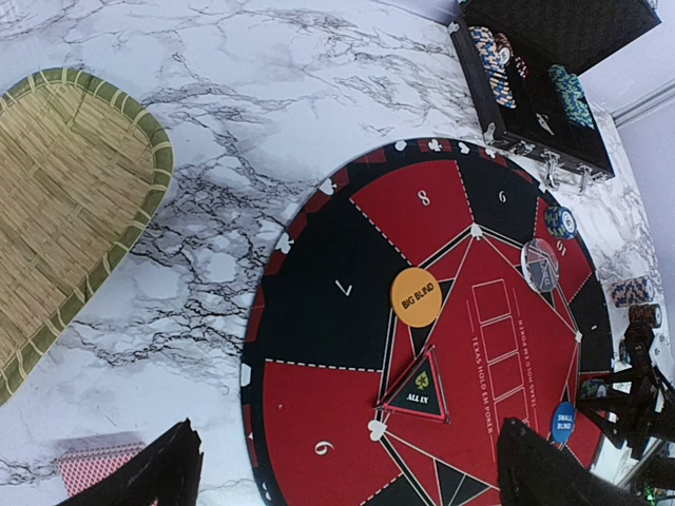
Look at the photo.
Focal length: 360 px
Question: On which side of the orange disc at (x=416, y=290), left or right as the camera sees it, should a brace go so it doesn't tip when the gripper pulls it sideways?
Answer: left

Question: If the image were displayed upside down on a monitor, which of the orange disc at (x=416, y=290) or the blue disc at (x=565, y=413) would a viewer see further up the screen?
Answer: the blue disc

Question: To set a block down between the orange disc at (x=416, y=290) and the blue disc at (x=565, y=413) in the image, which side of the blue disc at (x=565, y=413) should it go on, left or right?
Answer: left

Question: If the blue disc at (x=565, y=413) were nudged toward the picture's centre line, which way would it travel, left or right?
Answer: left

